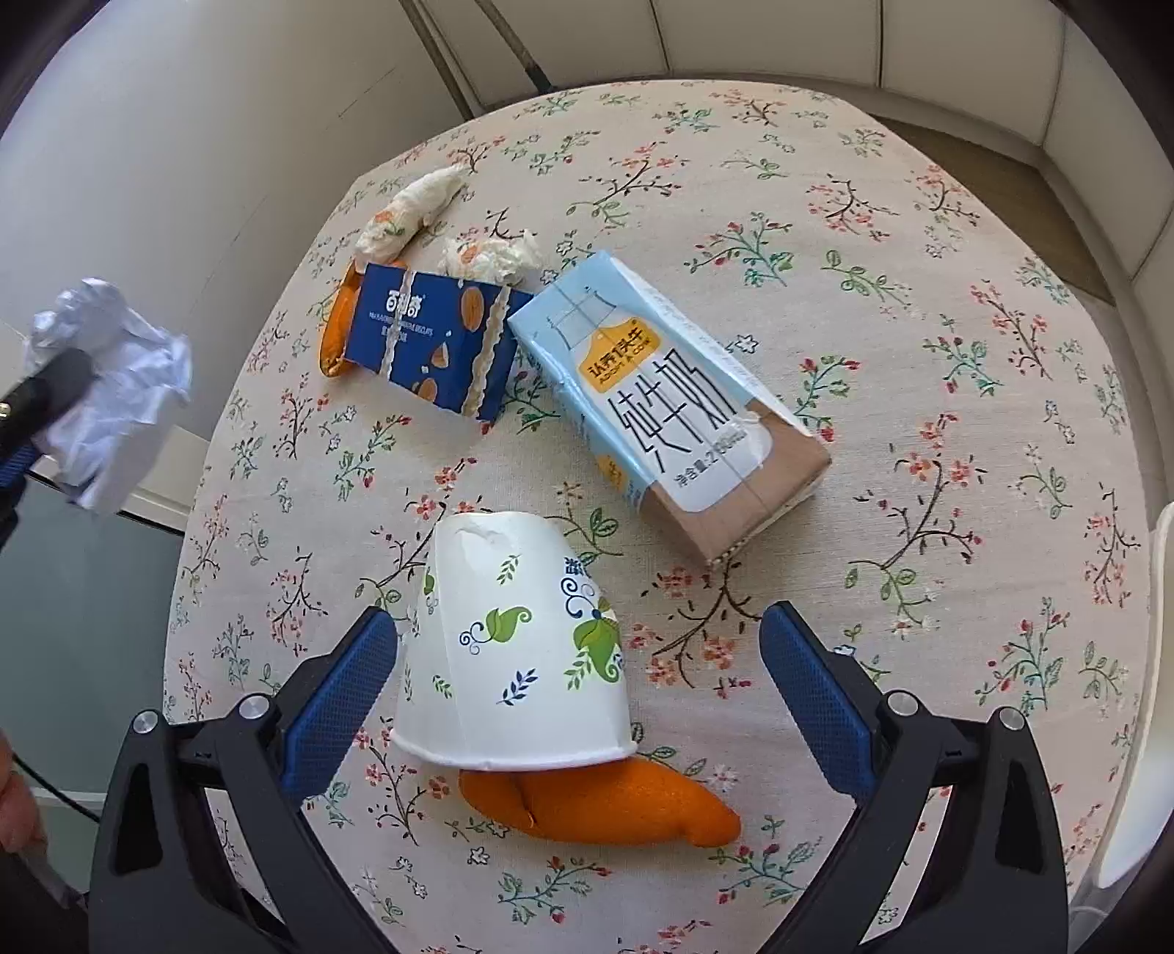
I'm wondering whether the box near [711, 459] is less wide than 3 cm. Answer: No
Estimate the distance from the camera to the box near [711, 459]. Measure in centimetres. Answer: Roughly 12.4 cm
